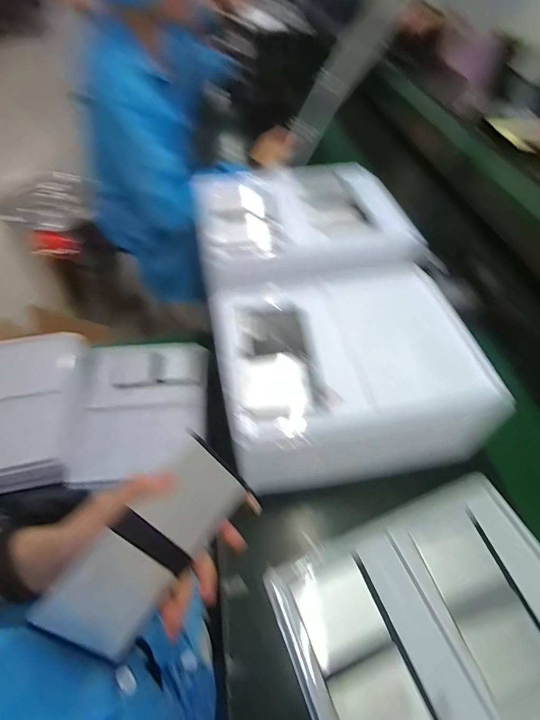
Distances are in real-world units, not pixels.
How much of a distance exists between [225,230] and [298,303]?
0.556ft

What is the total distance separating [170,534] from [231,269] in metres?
0.37

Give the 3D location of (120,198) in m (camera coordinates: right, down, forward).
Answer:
(-0.369, -0.398, 0.918)

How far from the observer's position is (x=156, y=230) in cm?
95.1

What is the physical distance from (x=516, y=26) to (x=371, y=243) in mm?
1990

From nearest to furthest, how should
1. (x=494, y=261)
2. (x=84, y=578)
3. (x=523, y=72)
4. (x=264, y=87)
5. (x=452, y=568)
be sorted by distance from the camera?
1. (x=84, y=578)
2. (x=452, y=568)
3. (x=494, y=261)
4. (x=264, y=87)
5. (x=523, y=72)

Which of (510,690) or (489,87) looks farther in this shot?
(489,87)

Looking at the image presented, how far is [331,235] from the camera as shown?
23.34 inches

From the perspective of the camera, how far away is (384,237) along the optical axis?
1.954ft

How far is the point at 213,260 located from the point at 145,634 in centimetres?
49.1

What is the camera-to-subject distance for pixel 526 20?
1671mm

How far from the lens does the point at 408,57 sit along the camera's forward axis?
6.343ft

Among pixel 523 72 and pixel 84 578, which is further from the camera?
pixel 523 72

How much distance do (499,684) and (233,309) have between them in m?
0.51

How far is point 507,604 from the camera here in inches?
16.61

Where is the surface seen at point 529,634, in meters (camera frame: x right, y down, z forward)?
(0.279, 0.295, 0.400)

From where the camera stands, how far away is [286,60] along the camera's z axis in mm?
1137

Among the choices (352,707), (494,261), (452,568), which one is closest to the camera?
(352,707)

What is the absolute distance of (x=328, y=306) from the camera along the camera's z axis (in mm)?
534

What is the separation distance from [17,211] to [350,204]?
1243 millimetres

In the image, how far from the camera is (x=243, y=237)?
0.58 metres

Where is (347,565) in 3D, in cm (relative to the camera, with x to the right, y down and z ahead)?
(9.3, 24.6, 44.5)

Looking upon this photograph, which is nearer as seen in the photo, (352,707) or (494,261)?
(352,707)
